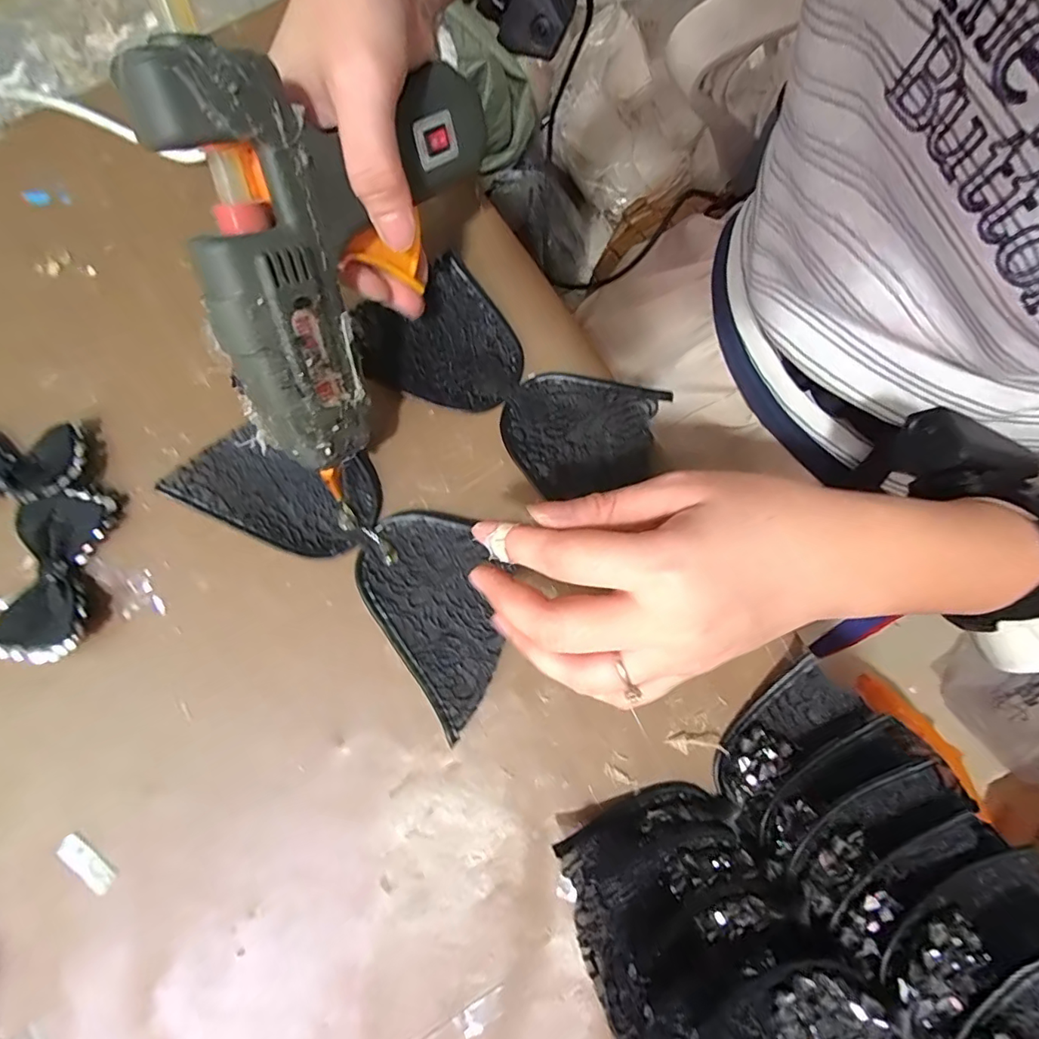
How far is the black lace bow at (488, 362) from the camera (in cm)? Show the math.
Endpoints: (363, 303), (640, 481)
Physical span ≈ 19.4 cm
Span in pixels = sqrt((640 - 363)^2 + (481 - 303)^2) = 329 px
Focal length ≈ 510 px
Depth = focal length * physical span / span in pixels = 510 * 19.4 / 329 = 30.1 cm
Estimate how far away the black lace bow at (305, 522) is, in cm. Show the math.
Endpoints: (204, 449), (485, 695)
Physical span ≈ 21.0 cm
Span in pixels = sqrt((485 - 204)^2 + (695 - 449)^2) = 373 px
Depth = focal length * physical span / span in pixels = 510 * 21.0 / 373 = 28.7 cm
